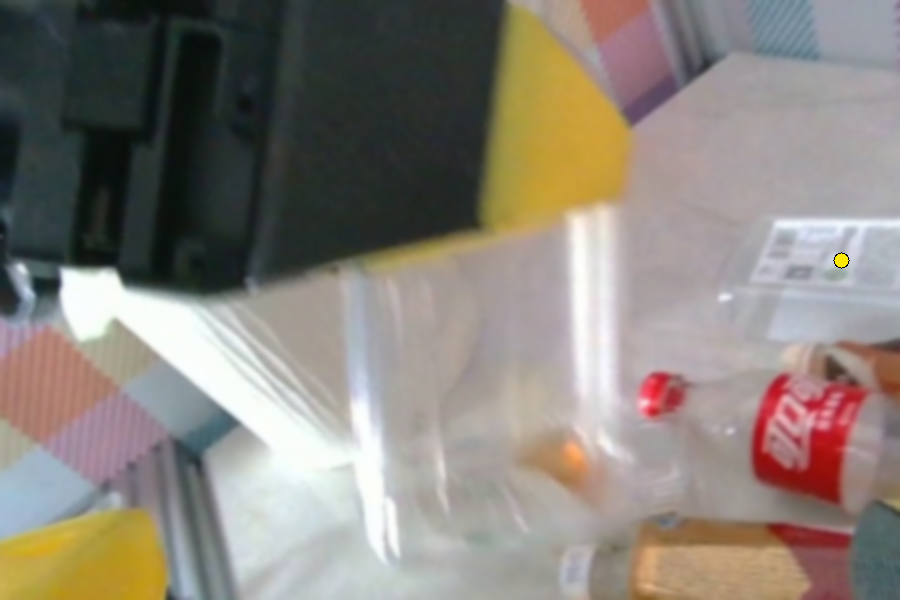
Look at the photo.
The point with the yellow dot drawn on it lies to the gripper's right.
